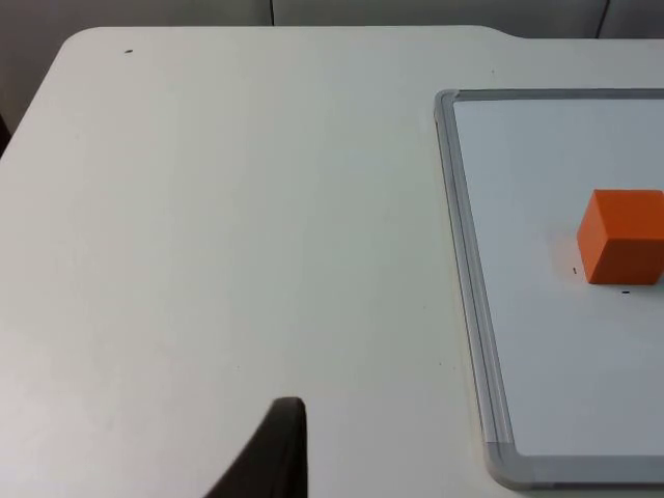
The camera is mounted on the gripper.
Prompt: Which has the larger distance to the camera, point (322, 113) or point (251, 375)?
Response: point (322, 113)

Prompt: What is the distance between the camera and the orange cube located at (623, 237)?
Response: 43.7 cm

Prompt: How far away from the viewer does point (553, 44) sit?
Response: 71.3 cm

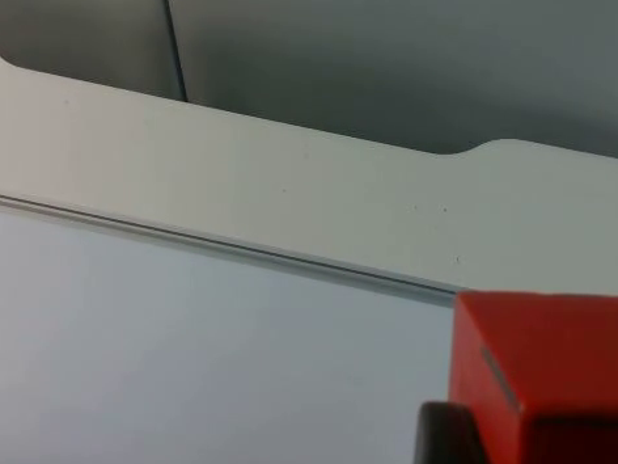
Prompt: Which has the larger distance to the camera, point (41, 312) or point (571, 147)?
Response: point (571, 147)

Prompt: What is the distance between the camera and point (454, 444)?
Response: 10.0 cm

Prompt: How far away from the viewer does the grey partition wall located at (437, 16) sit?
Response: 55.5 cm

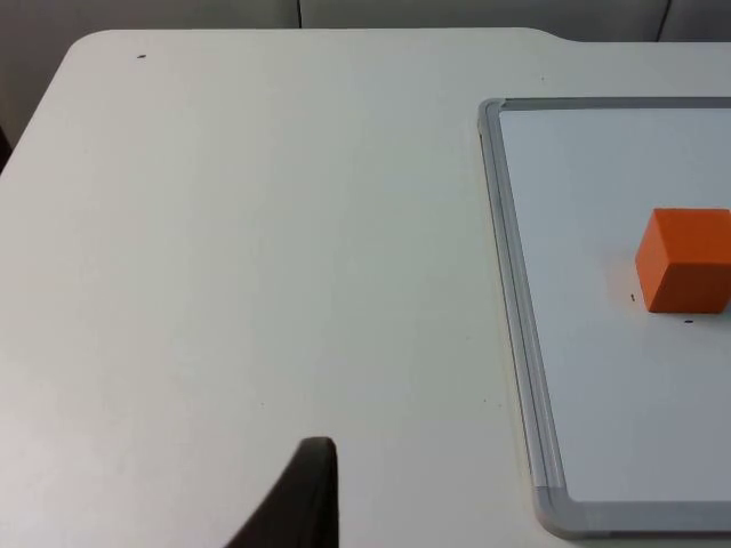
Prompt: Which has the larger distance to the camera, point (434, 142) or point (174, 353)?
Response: point (434, 142)

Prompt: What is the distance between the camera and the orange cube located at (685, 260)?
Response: 43.7 cm

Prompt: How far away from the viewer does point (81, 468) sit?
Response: 41.2 cm

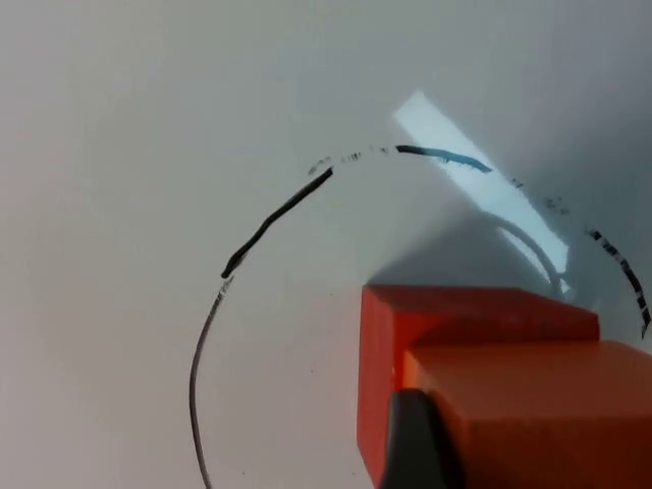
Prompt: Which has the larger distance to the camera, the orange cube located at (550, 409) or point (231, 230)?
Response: point (231, 230)

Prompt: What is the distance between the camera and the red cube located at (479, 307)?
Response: 15.8 cm

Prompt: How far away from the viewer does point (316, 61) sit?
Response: 19.1 cm

